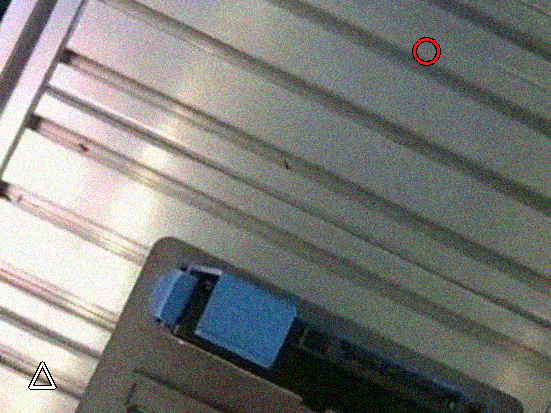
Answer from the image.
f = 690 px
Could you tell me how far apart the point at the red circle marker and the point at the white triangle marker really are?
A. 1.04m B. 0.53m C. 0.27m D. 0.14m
C. 0.27m
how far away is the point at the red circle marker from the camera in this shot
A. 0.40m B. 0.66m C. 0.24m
A. 0.40m
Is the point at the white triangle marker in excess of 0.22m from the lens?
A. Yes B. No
A. Yes
